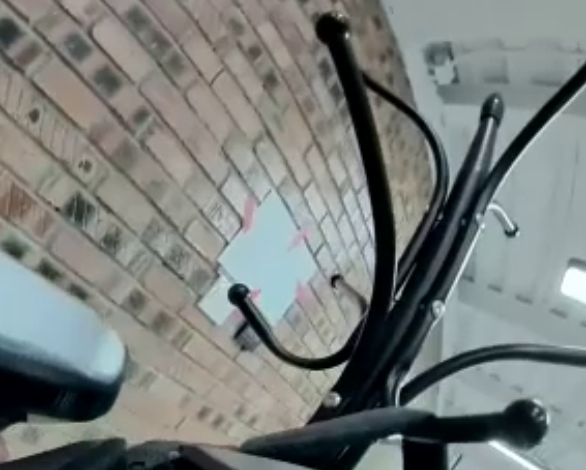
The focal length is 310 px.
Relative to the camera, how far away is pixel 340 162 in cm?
92.4

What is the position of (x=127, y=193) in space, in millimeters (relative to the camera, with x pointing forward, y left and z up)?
(480, 271, 79)

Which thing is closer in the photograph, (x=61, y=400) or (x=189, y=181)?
(x=61, y=400)

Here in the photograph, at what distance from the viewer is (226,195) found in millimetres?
644

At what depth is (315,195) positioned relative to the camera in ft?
2.85

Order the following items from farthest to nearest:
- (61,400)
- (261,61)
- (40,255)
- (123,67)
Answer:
(261,61) > (123,67) > (40,255) > (61,400)

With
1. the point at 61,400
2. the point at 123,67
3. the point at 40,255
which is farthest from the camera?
the point at 123,67

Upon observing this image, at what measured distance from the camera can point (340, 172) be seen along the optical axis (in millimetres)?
933

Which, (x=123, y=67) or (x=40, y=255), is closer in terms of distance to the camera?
(x=40, y=255)

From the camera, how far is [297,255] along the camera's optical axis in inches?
33.70

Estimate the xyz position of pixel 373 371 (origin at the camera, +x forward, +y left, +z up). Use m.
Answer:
(0.214, -0.060, -0.090)

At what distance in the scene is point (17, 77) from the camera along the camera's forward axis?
319mm

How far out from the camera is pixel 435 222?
26.3 centimetres

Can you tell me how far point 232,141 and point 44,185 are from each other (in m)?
0.38

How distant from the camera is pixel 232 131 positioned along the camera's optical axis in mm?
631

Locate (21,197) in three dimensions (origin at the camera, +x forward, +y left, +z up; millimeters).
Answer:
(345, 385, 74)

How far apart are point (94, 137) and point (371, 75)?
2.787 feet

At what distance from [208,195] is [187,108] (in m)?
0.17

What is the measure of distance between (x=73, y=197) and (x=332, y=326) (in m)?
0.91

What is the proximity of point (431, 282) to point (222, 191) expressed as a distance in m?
0.47

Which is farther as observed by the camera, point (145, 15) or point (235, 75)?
point (235, 75)

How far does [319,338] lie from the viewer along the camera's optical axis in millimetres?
1047

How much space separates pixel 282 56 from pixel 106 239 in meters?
0.56
